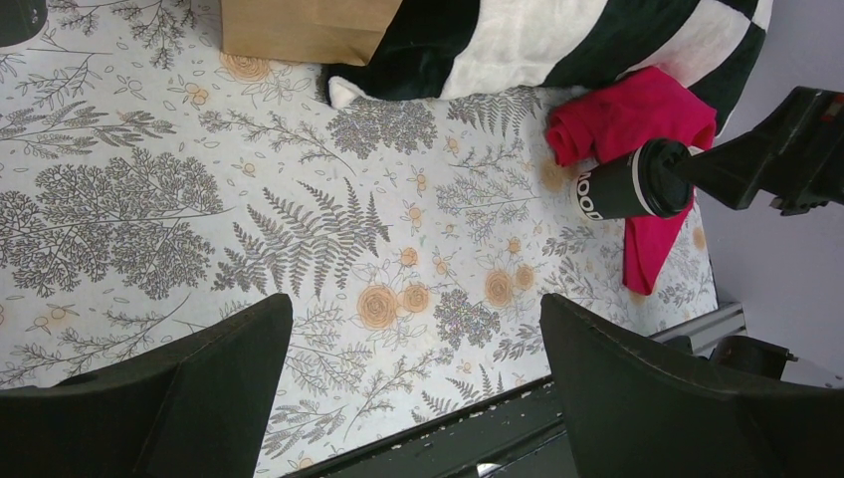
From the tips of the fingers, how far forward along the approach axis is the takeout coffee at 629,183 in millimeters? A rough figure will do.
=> 272 mm.
